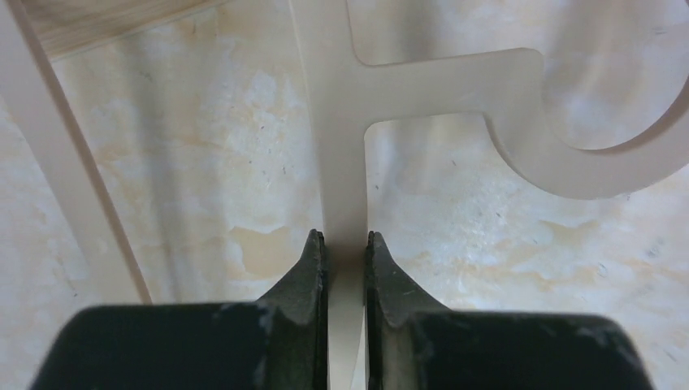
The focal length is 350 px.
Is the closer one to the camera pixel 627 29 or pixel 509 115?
pixel 509 115

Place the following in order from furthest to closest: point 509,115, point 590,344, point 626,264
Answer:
point 626,264, point 509,115, point 590,344

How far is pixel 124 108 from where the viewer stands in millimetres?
168

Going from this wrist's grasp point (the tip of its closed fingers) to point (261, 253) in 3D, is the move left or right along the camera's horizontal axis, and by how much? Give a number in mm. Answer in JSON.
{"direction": "left", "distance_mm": 46}

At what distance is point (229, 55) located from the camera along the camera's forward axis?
160mm

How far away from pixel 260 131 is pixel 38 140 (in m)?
0.111

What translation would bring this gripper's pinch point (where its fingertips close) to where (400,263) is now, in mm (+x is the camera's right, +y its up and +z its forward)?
(25, -15, 28)

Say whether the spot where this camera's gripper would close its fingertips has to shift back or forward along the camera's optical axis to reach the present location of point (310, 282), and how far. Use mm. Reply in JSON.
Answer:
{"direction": "back", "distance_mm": 58}

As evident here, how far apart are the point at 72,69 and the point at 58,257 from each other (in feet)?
0.330

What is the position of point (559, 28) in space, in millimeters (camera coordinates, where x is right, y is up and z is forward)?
(90, 72, 149)

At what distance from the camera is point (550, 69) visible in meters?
0.153

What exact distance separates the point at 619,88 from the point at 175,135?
205 mm

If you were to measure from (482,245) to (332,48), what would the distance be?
0.404 feet

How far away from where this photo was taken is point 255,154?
170mm

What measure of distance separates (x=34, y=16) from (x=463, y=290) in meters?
0.239

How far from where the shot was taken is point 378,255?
11.4 centimetres

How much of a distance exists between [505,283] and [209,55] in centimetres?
18.0

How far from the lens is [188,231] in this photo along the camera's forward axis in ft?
0.593

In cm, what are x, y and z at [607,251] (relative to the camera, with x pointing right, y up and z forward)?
(12.5, -2.7, 16.9)

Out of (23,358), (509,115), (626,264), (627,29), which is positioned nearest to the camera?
(509,115)

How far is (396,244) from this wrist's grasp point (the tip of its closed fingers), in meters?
0.035

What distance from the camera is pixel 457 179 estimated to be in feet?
0.545

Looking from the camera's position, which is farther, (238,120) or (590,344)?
(238,120)

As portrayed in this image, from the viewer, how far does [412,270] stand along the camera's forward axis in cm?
17.8

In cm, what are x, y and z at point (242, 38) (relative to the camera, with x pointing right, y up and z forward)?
(-4.9, 7.1, 15.8)

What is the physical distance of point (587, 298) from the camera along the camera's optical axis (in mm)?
175

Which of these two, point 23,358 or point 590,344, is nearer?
point 590,344
